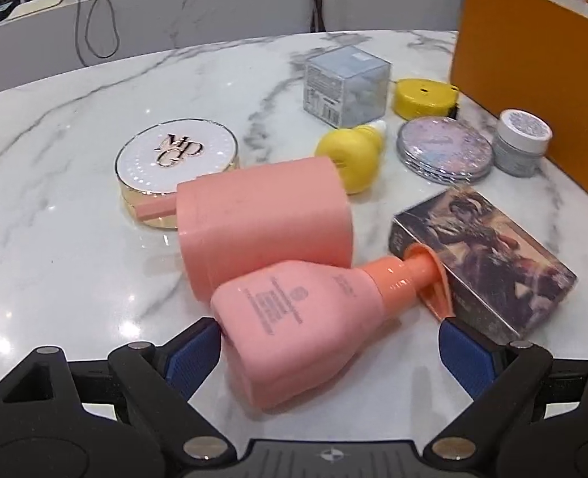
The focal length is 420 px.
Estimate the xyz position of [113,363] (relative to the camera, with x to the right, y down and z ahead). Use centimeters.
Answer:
(-4.3, 2.9, 9.1)

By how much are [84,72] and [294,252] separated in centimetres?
37.4

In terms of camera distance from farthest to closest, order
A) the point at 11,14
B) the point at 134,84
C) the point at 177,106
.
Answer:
the point at 11,14
the point at 134,84
the point at 177,106

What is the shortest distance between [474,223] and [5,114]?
0.435 meters

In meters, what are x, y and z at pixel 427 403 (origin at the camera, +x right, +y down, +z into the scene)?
(0.056, 0.071, 0.164)

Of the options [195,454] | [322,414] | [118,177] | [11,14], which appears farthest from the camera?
[11,14]

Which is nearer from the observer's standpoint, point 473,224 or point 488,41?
point 473,224

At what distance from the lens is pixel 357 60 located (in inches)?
11.48

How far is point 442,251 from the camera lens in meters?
0.192

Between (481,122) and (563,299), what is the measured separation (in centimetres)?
19.5

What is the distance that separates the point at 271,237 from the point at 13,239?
0.600 feet

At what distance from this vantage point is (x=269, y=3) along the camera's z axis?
120.0 cm

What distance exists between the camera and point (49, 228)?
0.776 ft

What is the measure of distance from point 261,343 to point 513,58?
0.298 meters

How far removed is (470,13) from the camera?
0.309 m

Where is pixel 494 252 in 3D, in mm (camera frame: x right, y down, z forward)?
(98, 7, 191)

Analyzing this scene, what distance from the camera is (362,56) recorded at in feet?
0.974

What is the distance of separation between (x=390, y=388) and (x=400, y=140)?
0.574 ft

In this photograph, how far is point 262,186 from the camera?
17.8cm

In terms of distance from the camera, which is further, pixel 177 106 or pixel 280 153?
pixel 177 106

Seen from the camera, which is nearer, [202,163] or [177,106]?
[202,163]

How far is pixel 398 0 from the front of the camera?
1260 millimetres

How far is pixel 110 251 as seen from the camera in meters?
0.225
